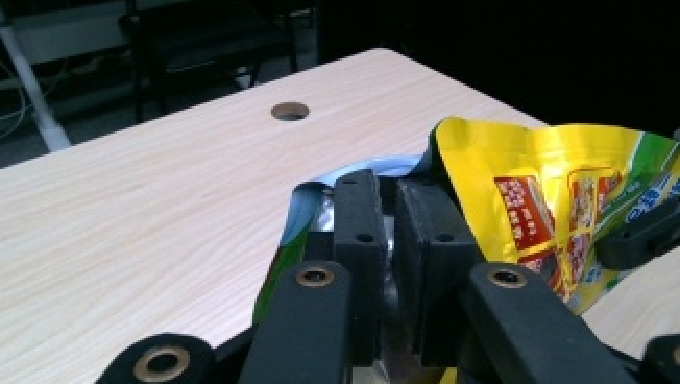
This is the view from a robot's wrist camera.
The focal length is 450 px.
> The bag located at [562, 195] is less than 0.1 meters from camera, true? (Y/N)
N.
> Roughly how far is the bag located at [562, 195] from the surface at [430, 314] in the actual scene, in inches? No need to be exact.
4 inches.
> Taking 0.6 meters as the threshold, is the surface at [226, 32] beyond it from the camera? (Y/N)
Y.
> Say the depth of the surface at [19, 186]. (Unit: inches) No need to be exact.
18 inches.
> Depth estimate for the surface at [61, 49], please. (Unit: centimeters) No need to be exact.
149 centimeters.
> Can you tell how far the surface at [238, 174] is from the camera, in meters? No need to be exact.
0.49 meters.
